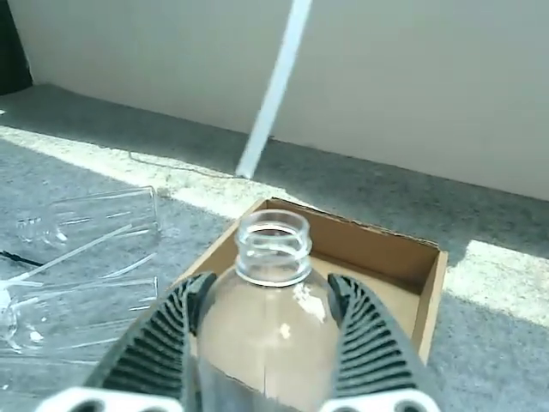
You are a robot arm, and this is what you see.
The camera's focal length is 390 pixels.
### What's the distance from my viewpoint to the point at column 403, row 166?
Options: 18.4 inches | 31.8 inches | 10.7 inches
18.4 inches

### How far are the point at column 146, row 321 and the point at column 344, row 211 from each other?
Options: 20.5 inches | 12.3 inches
12.3 inches

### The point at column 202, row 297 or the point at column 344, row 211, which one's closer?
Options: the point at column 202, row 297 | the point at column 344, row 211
the point at column 202, row 297

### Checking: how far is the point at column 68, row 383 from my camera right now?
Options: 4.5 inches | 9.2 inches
9.2 inches

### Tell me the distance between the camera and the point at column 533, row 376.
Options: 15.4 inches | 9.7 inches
9.7 inches

